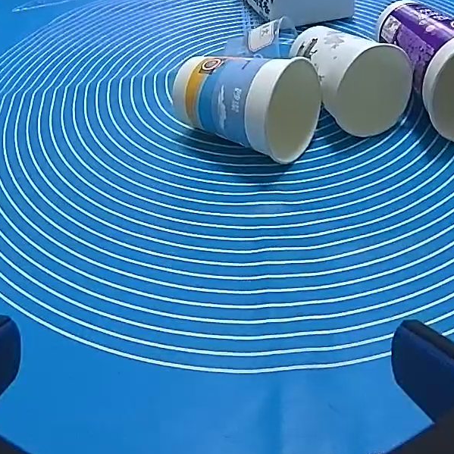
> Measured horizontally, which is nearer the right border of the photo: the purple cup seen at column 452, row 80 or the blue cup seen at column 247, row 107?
the purple cup
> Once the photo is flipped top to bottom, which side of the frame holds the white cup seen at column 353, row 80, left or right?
right
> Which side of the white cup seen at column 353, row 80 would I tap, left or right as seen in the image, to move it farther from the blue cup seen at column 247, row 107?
left
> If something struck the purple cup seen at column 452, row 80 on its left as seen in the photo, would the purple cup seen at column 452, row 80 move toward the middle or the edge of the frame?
the edge
